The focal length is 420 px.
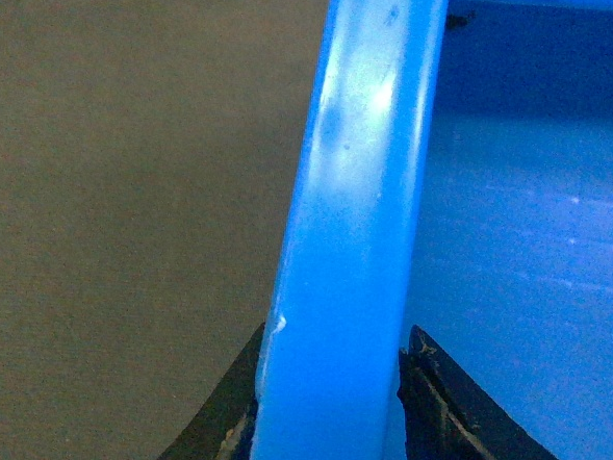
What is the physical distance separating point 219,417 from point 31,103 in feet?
1.26

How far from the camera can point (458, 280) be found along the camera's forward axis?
206 mm

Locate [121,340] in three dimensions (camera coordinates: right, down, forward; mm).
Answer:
(-116, 70, 265)

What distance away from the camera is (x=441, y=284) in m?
0.21

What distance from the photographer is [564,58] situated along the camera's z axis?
0.721 ft

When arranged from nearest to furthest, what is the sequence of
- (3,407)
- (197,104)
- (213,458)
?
(213,458), (3,407), (197,104)

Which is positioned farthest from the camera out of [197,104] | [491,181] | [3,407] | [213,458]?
[197,104]

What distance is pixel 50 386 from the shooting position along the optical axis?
0.832 feet

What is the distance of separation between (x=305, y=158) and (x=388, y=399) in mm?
41

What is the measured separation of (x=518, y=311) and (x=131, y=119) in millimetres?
312

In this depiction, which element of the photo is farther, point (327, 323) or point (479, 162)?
point (479, 162)

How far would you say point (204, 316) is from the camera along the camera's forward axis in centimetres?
27.1

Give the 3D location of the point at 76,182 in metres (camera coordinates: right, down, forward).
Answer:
(-0.172, -0.035, 0.320)

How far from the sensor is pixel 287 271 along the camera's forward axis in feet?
0.22

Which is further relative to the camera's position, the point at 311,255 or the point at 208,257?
the point at 208,257

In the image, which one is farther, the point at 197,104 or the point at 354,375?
the point at 197,104

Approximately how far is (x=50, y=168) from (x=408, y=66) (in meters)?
0.33

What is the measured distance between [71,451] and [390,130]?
26.4cm

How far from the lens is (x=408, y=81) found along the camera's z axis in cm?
7.1

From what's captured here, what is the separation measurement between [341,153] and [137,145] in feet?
1.00

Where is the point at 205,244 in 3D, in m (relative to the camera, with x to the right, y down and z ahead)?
(-0.070, 0.010, 0.293)

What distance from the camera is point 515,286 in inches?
8.01

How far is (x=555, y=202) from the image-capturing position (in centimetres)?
21.3
